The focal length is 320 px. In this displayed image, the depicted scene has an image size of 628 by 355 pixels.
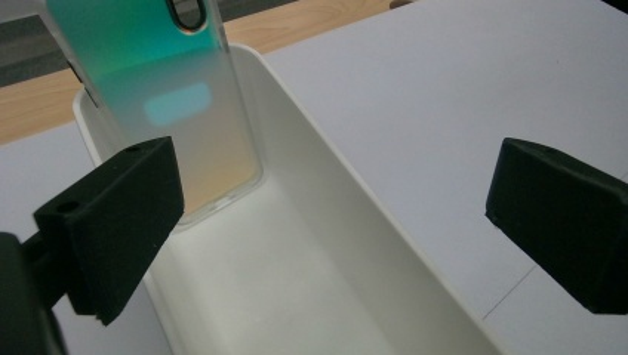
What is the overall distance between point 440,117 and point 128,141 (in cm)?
26.0

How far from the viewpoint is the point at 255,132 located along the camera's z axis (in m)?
0.224

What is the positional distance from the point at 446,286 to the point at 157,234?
102mm

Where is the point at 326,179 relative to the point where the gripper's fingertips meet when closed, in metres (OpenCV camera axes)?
(0.002, 0.006, 0.064)

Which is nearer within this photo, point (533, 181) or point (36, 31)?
point (533, 181)

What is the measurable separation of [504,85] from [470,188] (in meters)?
0.154

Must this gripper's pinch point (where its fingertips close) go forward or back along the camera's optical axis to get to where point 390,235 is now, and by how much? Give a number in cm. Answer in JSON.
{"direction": "forward", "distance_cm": 3.2}

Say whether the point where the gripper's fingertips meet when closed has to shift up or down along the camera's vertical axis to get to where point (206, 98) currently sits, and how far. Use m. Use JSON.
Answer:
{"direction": "up", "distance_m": 0.043}

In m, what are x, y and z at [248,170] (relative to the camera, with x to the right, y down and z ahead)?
(-0.049, -0.005, 0.238)

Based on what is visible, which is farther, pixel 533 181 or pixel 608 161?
pixel 608 161

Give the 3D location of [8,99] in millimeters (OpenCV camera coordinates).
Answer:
(-282, -72, 295)

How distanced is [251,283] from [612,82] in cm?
44.6

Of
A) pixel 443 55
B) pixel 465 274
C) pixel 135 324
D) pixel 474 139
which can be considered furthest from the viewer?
pixel 443 55

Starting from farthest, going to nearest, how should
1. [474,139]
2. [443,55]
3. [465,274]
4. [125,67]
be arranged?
[443,55]
[474,139]
[465,274]
[125,67]

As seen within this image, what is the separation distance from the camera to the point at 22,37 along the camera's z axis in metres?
1.223

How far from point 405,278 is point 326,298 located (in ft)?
0.241

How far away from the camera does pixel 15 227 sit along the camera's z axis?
0.210 meters

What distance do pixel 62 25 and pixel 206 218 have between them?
0.132 m

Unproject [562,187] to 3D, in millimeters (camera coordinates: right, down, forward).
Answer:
(54, 2, 70)

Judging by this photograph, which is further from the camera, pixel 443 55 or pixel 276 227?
pixel 443 55

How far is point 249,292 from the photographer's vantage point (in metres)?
0.201

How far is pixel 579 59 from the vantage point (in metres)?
0.381

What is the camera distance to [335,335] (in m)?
0.192

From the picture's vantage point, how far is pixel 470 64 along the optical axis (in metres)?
0.356

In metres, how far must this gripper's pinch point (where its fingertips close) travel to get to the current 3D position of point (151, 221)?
0.055

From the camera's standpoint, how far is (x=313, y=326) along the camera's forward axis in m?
0.193

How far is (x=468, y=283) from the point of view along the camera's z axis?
0.220 metres
